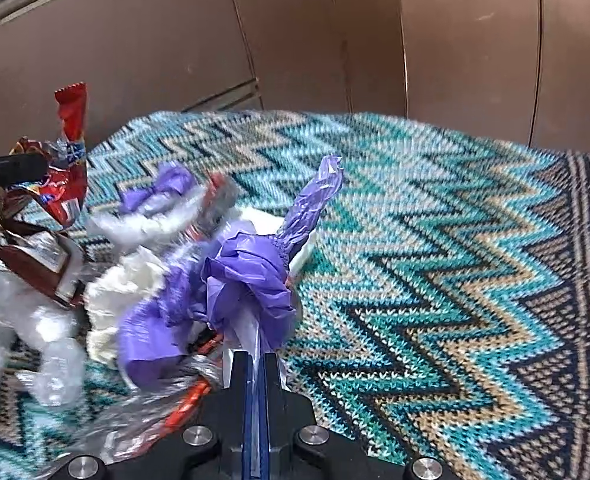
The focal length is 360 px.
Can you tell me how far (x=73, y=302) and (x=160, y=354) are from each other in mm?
87

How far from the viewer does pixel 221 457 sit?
67mm

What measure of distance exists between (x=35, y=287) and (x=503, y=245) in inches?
11.77

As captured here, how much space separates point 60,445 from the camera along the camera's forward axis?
149 mm

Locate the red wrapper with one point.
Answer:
(70,160)

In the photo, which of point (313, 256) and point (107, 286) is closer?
point (107, 286)

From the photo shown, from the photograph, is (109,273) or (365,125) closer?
(109,273)

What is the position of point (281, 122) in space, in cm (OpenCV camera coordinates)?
(-1.2, -12.8, 38.3)

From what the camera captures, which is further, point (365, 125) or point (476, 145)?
point (365, 125)

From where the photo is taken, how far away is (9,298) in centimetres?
18.4

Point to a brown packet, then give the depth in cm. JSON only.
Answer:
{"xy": [45, 261], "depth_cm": 18.7}

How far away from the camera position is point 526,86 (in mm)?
787

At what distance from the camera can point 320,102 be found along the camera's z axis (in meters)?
0.87

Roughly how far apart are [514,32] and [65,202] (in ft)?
3.42

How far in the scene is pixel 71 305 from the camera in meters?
0.19

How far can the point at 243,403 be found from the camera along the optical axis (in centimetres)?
8.7

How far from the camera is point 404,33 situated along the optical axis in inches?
38.38

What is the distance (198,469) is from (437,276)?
0.589ft

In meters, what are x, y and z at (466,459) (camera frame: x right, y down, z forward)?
(0.078, 0.092, 0.125)
